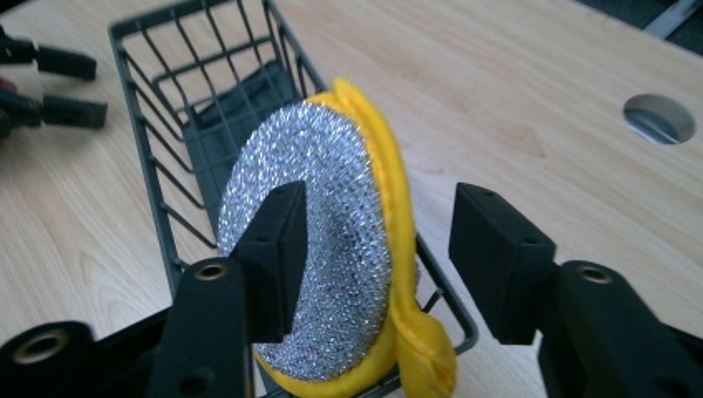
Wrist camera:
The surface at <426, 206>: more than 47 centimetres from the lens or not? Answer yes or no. no
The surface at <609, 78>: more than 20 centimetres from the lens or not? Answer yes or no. yes
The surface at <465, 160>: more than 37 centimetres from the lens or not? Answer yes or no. no
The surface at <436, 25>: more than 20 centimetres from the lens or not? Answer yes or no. yes
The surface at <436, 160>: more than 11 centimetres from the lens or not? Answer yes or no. yes
